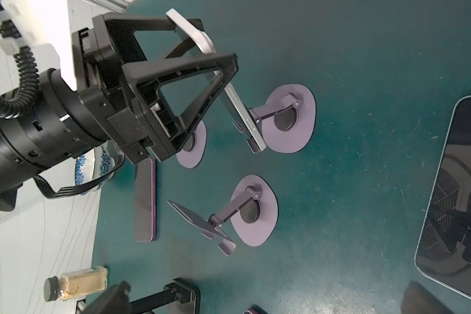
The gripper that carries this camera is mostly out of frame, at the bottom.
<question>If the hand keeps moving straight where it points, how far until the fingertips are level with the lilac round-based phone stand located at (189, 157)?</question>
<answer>approx. 36.3 cm</answer>
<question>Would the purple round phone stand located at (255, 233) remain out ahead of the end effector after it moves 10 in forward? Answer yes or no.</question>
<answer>no</answer>
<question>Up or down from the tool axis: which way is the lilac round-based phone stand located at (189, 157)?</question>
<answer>down</answer>
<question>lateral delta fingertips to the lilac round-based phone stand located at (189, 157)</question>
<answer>12.9 cm left</answer>
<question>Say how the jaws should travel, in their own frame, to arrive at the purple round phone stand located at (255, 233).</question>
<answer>0.9 cm left, 17.9 cm down, 22.0 cm forward</answer>
